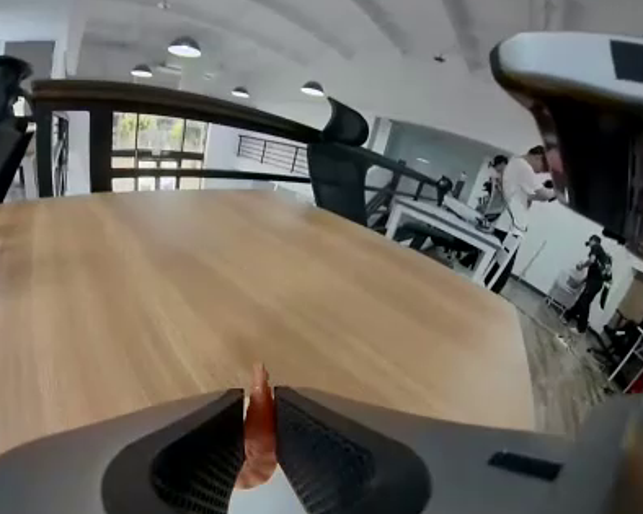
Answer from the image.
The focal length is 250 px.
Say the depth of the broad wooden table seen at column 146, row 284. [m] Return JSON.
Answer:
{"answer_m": 0.220}
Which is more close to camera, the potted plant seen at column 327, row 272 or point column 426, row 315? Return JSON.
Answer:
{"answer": null}
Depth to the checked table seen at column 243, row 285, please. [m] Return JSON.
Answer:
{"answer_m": null}
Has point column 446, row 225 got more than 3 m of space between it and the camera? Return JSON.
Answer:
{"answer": false}
